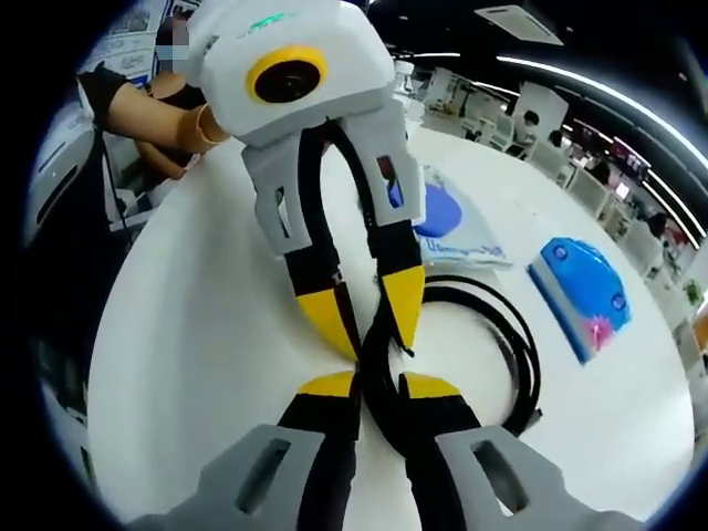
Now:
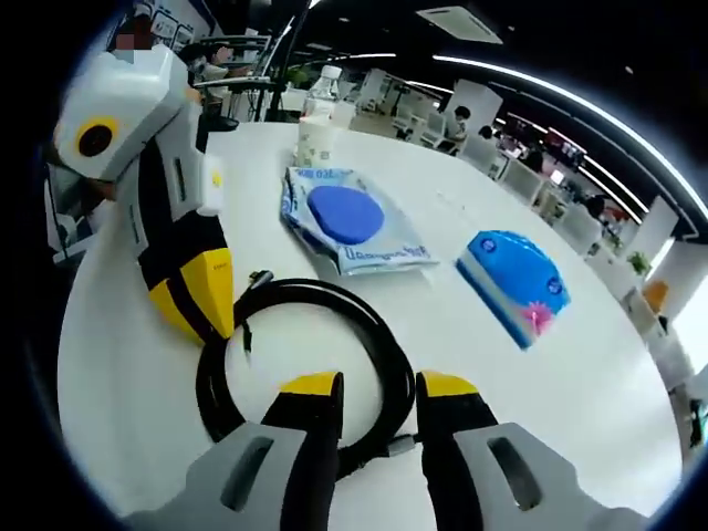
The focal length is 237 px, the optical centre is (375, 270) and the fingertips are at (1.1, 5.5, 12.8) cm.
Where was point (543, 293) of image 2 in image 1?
[608, 308]
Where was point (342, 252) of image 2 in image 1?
[424, 243]
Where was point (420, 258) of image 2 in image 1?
[496, 257]
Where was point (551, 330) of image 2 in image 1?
[610, 346]
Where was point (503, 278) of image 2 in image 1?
[572, 287]
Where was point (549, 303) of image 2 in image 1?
[612, 319]
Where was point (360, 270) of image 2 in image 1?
[441, 262]
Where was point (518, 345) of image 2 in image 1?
[577, 359]
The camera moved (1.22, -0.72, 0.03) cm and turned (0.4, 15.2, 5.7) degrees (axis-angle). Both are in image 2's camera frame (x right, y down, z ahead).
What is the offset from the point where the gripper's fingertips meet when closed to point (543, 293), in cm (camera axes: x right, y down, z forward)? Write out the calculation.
Same point in image 1: (608, 308)
Lens distortion: too large to triangulate
Depth ≈ 19.6 cm
Right of the camera ≈ 17.2 cm
Down from the camera ≈ 2.4 cm
Offset = (right, down, depth) − fingertips = (17.2, 2.4, 19.6) − (1.1, 5.5, 12.8) = (16.1, -3.1, 6.8) cm
If I closed now, would that point be between the fingertips? no
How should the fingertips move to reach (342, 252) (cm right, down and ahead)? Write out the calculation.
Same point in image 1: (424, 243)
Lens distortion: too large to triangulate
Depth ≈ 17.8 cm
Right of the camera = (x − centre x) × depth ÷ focal length = (342 − 375) × 17.8 ÷ 237 = -2.5 cm
Down from the camera = (y − centre y) × depth ÷ focal length = (252 − 270) × 17.8 ÷ 237 = -1.4 cm
Offset = (right, down, depth) − fingertips = (-2.5, -1.4, 17.8) − (1.1, 5.5, 12.8) = (-3.6, -6.9, 5.0) cm
If I closed now, would that point be between the fingertips? no
